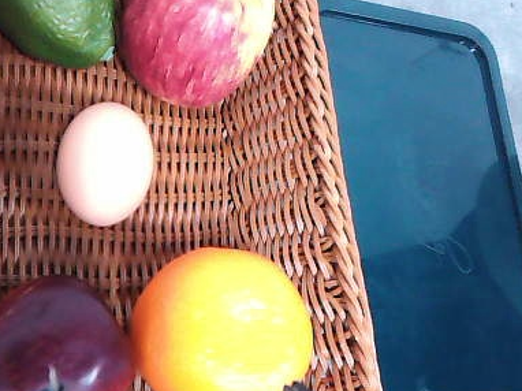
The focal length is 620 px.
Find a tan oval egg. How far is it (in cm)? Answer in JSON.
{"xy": [105, 148], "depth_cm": 27.0}
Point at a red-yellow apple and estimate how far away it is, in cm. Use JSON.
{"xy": [200, 2], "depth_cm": 27.1}
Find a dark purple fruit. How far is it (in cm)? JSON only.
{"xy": [51, 323], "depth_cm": 22.0}
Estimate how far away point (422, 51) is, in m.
0.427
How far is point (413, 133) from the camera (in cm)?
40.3
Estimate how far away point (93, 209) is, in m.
0.271
